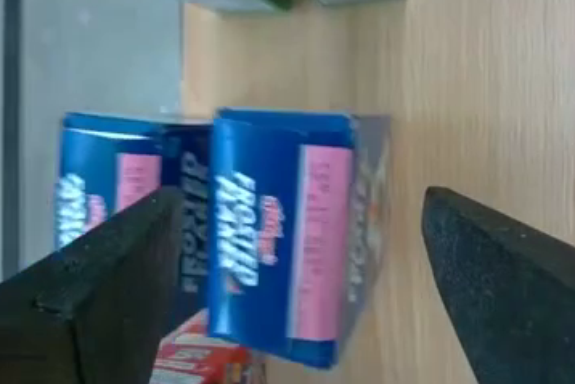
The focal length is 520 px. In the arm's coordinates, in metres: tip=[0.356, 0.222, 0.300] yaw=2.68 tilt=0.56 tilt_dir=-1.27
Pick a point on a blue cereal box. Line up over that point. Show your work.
Blue cereal box: pixel (301, 161)
Spot straight below the gripper: (348, 192)
Gap right in the image ≈ -0.012 m
Gap up in the image ≈ 0.009 m
Image right, in the arm's axes = (cos(yaw), sin(yaw)) = (cos(2.68), sin(2.68)) = (-0.895, 0.445)
Image up, in the arm's axes = (-sin(yaw), cos(yaw)) = (-0.445, -0.895)
Move = gap right × image right + gap up × image up = -0.012 × (-0.895, 0.445) + 0.009 × (-0.445, -0.895) = (0.007, -0.013) m
Goal = tip + move = (0.356, 0.222) + (0.007, -0.013) = (0.363, 0.209) m
Length of the move = √(0.007² + (-0.013)²) = 0.015 m
Lined up before moving (within 0.02 m)? 0.015 < 0.02, so yes
